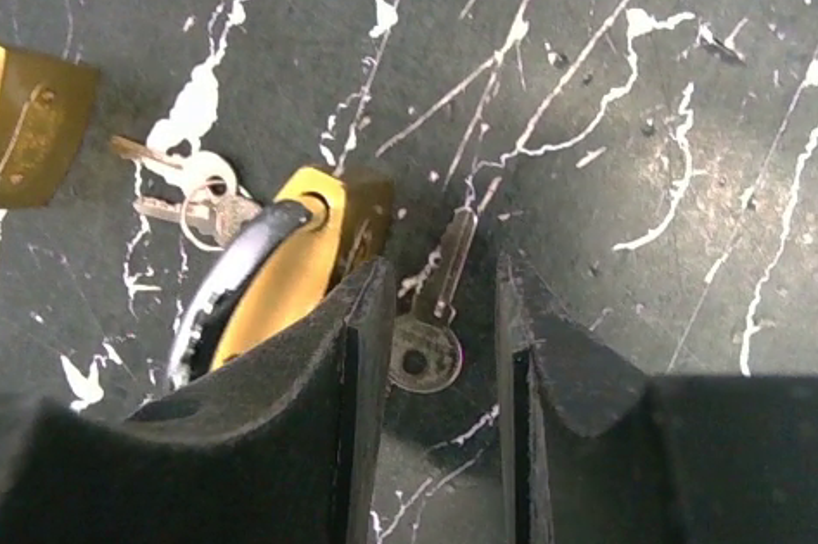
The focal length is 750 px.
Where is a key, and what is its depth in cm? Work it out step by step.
Location: (426, 366)
Edges: (422, 392), (441, 237)
Apparent size = sqrt((441 - 422)^2 + (392 - 237)^2) = 156 px
True size ≈ 3.6 cm
Depth = focal length * true size / apparent size = 750 * 3.6 / 156 = 17.3 cm
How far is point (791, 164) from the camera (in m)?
0.164
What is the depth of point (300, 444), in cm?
7.3
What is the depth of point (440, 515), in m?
0.173
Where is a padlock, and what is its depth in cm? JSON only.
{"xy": [12, 109], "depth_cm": 15.5}
